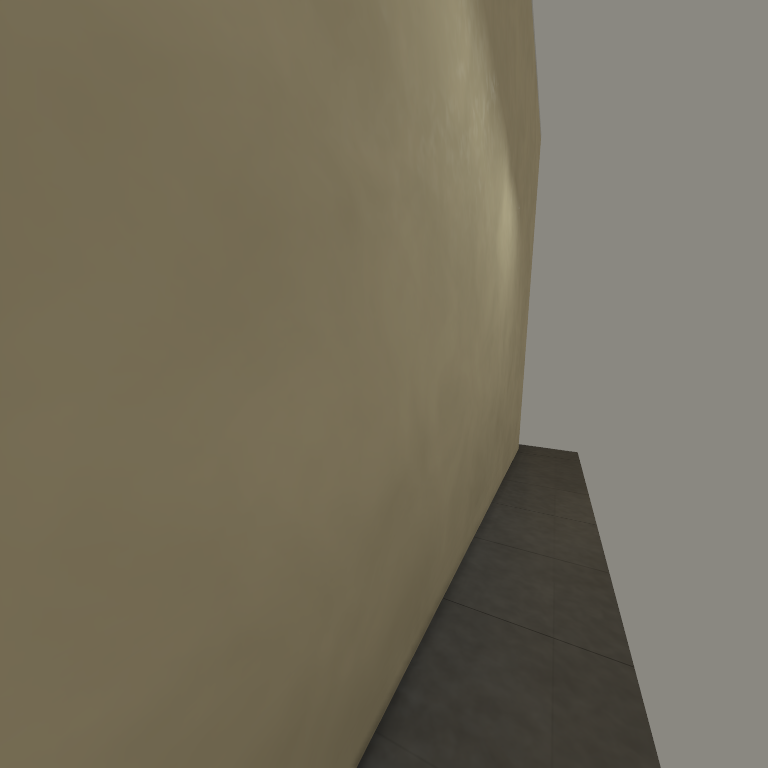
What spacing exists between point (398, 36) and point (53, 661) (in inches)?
37.46

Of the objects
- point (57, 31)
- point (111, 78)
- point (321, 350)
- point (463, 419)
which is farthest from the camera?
point (463, 419)

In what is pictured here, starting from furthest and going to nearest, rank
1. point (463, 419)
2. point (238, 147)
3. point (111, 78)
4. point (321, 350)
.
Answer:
point (463, 419) > point (321, 350) > point (238, 147) > point (111, 78)

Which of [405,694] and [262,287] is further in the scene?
[405,694]

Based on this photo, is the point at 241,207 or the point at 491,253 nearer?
the point at 241,207

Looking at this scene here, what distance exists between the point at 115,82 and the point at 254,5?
0.204m

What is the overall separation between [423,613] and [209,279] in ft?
3.516

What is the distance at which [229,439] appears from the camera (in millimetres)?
359

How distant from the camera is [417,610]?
957 millimetres

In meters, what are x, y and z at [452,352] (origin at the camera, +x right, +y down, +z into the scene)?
(0.218, -0.100, 1.091)

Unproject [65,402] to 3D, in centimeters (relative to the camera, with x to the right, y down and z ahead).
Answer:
(-22.0, 1.3, 23.6)

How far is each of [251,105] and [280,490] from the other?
0.430 metres

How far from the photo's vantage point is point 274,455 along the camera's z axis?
0.419 m

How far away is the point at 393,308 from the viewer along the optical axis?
2.252ft

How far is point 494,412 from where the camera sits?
195.0cm

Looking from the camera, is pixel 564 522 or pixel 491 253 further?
pixel 564 522

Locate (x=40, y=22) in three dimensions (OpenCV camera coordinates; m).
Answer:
(-0.213, -0.225, 0.213)

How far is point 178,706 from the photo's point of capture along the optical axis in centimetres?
32.8

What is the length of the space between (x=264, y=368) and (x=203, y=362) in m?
0.077

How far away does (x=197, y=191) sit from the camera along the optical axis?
309 millimetres

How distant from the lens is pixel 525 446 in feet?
12.098

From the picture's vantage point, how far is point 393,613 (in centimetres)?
80.0

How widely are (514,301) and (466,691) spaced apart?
2178mm
